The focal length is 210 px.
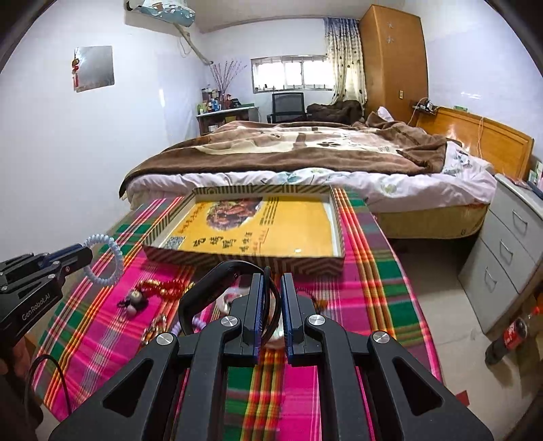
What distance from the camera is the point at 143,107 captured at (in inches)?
56.00

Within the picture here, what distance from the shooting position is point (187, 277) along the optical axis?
0.290 m

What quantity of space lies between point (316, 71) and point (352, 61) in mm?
542

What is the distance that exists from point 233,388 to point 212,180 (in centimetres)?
72.8

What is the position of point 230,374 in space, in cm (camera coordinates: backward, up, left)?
(-16.9, -14.8, 4.0)

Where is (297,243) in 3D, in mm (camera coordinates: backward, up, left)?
(-332, -26, -44)

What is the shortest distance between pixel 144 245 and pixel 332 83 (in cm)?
299.9

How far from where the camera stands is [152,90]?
58.14 inches

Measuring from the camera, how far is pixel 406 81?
1.373 m

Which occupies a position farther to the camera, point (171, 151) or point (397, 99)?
point (397, 99)

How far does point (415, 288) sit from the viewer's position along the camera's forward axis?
0.758m

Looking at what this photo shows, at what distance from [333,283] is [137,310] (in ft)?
0.899

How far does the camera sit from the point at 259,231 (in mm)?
365

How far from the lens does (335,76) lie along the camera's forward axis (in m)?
2.090

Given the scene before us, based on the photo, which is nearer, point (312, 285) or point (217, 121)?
point (312, 285)

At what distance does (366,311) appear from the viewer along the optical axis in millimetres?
218

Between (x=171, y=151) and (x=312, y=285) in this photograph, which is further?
(x=171, y=151)
